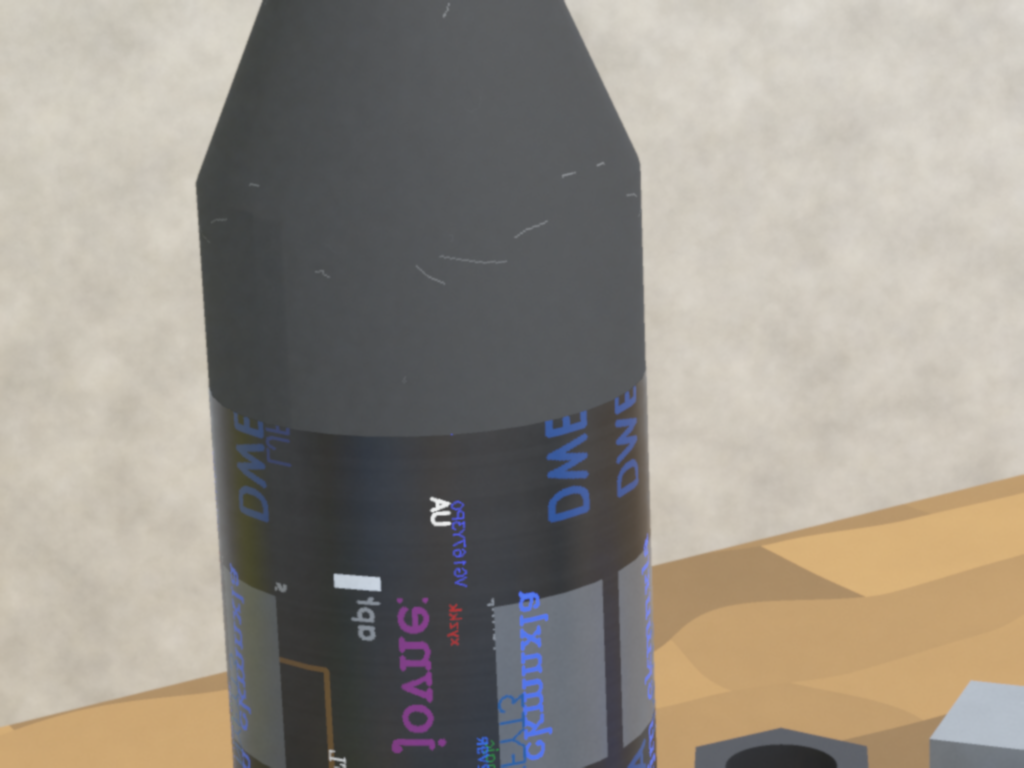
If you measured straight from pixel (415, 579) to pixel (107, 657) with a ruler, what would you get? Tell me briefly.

Straight-line distance, pixel (415, 579) to pixel (107, 657): 240.8 cm.

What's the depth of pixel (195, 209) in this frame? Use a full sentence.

The camera is separated from pixel (195, 209) by 280.4 cm.

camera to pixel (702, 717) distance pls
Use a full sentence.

Measured from the camera, pixel (702, 717) is 80.6 cm away.

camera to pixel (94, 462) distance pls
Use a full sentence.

Relative to the camera, pixel (94, 462) sits at a depth of 286.2 cm.

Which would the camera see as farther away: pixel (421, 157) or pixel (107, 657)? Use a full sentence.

Between pixel (107, 657) and pixel (421, 157), the one that lies farther from the camera is pixel (107, 657).

